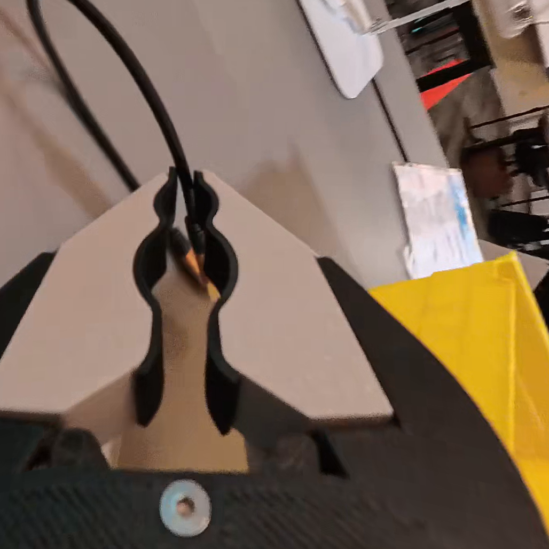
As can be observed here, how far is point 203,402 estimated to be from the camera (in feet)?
0.699

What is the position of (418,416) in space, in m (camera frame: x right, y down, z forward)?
(0.020, 0.020, 0.073)

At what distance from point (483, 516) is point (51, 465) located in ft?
0.182

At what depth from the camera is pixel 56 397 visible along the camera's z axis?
6.4 centimetres

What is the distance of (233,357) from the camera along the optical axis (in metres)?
0.075

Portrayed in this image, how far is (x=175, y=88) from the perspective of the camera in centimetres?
22.0

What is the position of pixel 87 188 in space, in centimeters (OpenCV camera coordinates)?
(-8.1, -3.6, 16.8)

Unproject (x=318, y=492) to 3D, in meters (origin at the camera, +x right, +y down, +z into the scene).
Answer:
(0.004, 0.025, 0.058)

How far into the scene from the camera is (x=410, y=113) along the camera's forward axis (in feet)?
1.900

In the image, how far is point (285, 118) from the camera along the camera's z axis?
1.037 ft

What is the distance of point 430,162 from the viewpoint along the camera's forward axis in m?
0.614

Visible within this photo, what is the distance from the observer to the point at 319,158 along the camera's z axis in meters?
0.350

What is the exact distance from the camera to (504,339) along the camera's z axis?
0.882 ft
